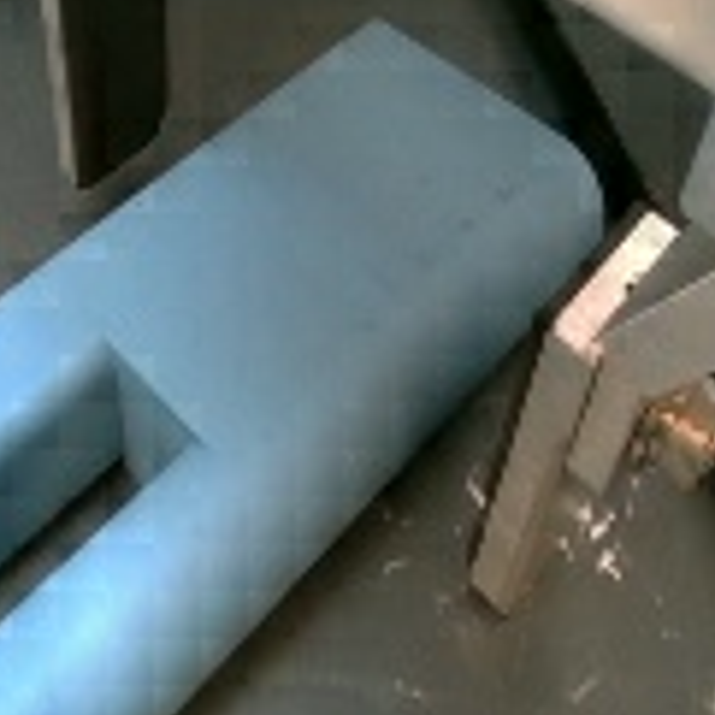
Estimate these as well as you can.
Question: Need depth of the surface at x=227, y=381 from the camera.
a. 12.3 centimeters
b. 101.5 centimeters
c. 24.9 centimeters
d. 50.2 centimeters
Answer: a

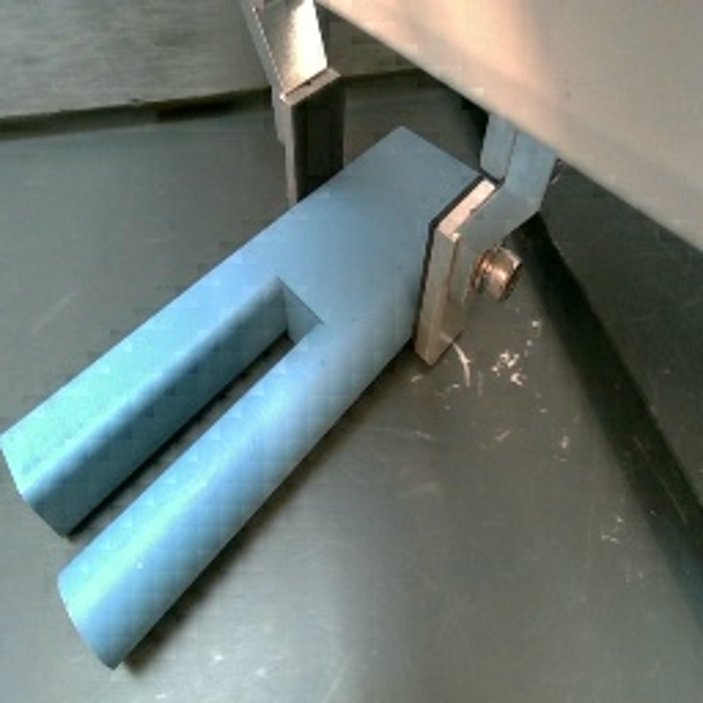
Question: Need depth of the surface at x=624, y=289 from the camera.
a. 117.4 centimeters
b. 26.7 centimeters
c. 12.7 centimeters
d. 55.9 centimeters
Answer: c

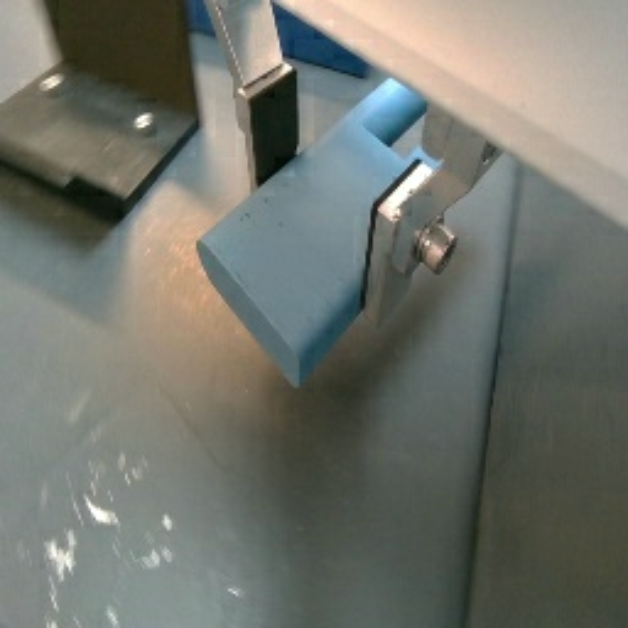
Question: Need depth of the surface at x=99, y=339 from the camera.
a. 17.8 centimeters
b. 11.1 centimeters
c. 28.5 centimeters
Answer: a

